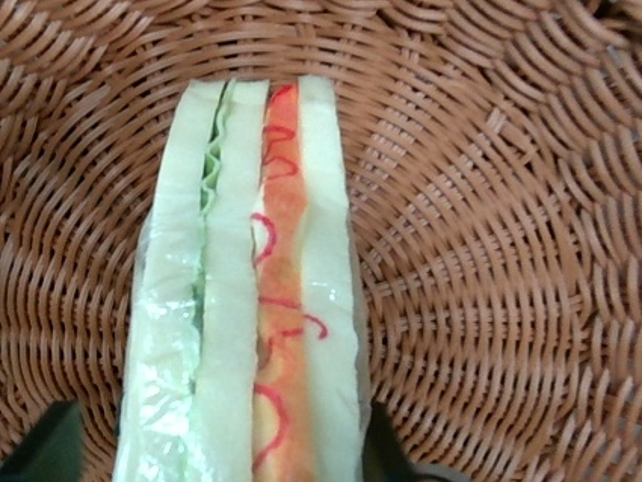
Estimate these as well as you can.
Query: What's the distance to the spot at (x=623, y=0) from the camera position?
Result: 6.1 inches
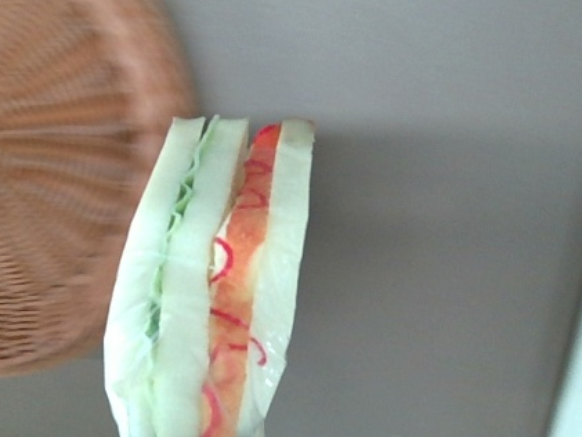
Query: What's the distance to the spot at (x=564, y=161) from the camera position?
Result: 12.7 inches
